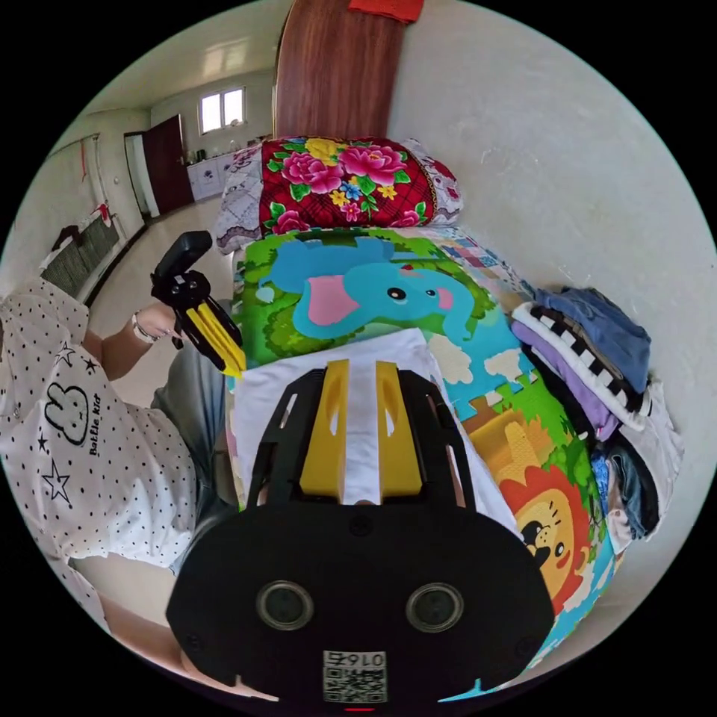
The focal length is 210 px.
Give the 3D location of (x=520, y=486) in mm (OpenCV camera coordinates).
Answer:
(282, 218, 265)

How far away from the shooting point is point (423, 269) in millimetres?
590

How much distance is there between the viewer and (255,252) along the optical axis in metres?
0.558

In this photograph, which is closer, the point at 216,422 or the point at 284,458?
the point at 284,458

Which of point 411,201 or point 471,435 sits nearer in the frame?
point 471,435

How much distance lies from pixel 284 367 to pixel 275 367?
0.050 feet

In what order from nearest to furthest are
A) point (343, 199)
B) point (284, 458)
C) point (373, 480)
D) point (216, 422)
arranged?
point (284, 458)
point (373, 480)
point (216, 422)
point (343, 199)

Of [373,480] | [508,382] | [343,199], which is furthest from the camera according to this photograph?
[343,199]

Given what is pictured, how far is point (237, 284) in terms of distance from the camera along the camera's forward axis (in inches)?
18.93

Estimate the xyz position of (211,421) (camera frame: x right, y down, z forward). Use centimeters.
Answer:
(-42.0, 16.6, 49.1)

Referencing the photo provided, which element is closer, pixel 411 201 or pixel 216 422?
pixel 216 422

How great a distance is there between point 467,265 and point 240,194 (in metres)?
0.857

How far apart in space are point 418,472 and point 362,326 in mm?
388

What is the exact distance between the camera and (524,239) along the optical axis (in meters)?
0.590

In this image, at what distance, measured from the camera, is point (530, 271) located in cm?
62.3

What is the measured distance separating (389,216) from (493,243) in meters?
0.486

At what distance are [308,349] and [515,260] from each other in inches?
34.97

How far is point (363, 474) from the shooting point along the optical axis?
26.0cm

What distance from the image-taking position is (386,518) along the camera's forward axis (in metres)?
0.046

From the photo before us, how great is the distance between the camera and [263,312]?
430mm

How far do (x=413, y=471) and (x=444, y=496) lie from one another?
0.52 inches

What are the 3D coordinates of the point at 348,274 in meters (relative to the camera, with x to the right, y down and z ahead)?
(-0.033, -0.233, 0.529)

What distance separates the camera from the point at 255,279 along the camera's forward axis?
19.35 inches
